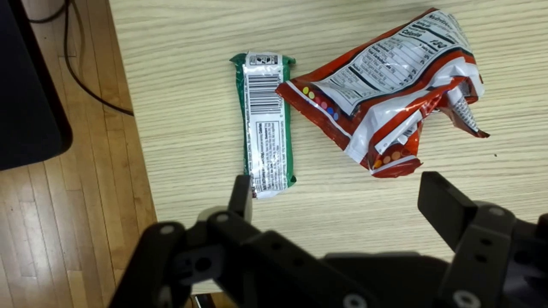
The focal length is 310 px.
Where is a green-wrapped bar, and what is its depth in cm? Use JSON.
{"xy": [266, 124], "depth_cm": 25.8}
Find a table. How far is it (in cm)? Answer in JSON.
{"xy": [197, 128], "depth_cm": 28.5}
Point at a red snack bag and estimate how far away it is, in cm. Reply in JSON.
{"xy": [385, 81], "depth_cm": 22.0}
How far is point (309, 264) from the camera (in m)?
0.081
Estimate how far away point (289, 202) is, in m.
0.298
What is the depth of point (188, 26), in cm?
26.5
